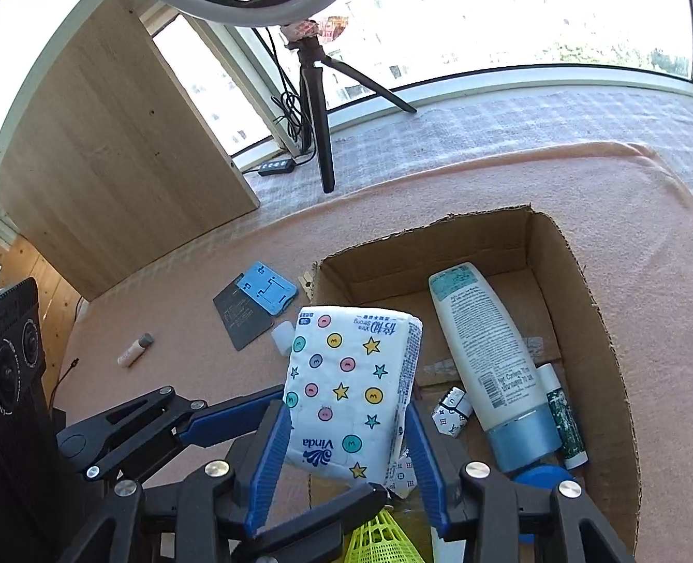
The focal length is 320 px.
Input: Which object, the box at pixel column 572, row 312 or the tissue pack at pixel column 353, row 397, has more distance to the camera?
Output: box
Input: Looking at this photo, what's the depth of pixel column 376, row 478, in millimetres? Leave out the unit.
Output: 102
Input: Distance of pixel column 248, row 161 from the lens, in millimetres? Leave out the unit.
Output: 509
